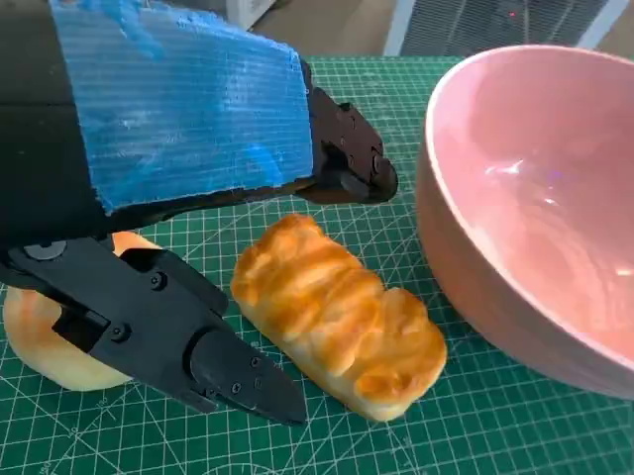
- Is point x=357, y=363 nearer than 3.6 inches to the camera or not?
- No.
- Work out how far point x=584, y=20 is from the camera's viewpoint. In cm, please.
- 98.2 centimeters.
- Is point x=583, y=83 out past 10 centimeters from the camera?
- Yes.
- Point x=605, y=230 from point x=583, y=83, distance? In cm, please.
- 9.2 centimeters.
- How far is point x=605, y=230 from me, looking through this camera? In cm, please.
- 24.4 centimeters.
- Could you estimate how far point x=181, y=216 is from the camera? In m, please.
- 0.247 meters.
